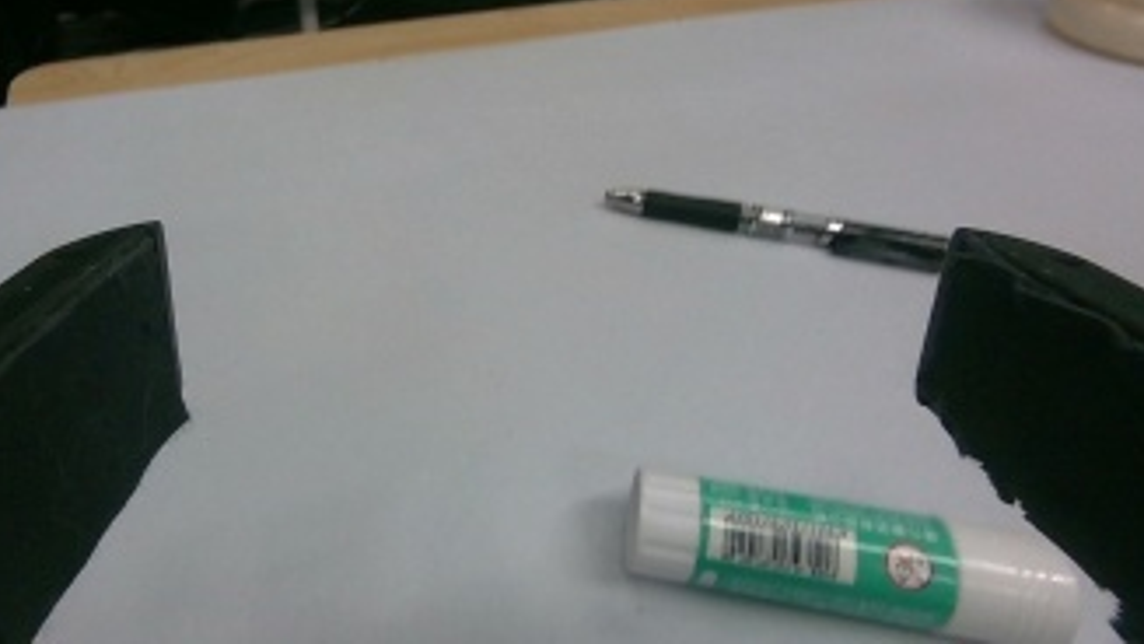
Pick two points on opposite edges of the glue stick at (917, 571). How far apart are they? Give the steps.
True span ~ 9.9 cm
Opposite edges: (626, 515), (1076, 603)
Span in the image = sqrt((1076 - 626)**2 + (603 - 515)**2) = 459 px
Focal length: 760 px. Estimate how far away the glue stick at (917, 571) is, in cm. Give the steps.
Depth = focal length * true span / span in the image = 760 * 9.9 / 459 = 16.4 cm
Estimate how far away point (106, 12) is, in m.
1.789
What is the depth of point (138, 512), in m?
0.199
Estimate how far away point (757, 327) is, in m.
0.264
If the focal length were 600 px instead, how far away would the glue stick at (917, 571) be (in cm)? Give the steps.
Depth = focal length * true span / span in the image = 600 * 9.9 / 459 = 12.9 cm
